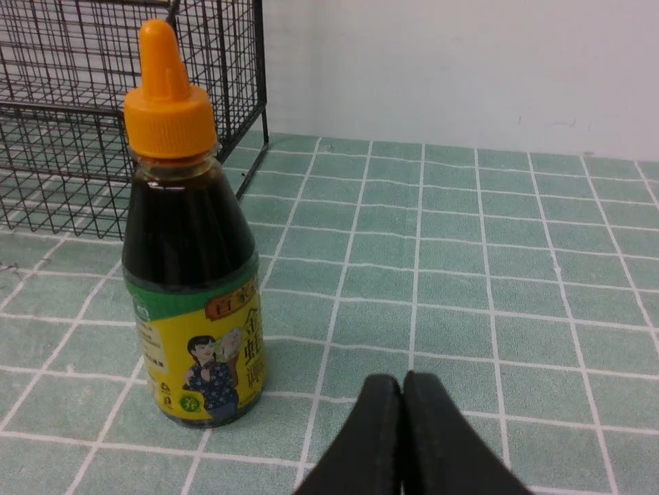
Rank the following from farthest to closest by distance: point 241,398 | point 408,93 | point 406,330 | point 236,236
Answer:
1. point 408,93
2. point 406,330
3. point 241,398
4. point 236,236

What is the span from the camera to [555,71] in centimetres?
52.1

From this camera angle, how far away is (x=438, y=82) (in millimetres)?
541

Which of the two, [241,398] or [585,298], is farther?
[585,298]

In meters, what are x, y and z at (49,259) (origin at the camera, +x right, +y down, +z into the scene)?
(-0.178, 0.008, 0.410)

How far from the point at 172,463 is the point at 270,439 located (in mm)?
45

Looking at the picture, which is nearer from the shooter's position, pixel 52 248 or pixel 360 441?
pixel 360 441

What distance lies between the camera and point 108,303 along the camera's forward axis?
1.237ft

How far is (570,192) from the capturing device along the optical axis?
50.4 centimetres

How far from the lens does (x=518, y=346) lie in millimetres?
354

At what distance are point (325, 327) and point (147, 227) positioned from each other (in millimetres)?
148

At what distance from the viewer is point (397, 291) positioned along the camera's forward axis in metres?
0.392

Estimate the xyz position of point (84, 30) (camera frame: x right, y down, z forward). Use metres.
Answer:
(-0.213, -0.189, 0.564)

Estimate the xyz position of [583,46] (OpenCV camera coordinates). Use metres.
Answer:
(0.210, -0.166, 0.507)

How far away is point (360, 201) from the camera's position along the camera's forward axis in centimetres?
48.2

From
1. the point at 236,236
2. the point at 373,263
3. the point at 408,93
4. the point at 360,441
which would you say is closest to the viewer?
the point at 360,441

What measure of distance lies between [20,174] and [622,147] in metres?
0.505

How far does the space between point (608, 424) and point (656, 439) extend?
24 millimetres

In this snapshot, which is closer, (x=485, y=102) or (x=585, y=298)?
(x=585, y=298)

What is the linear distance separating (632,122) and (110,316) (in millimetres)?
454

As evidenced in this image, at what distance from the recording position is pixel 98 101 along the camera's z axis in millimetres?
597

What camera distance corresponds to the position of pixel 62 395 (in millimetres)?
320

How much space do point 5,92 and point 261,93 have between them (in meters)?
0.263
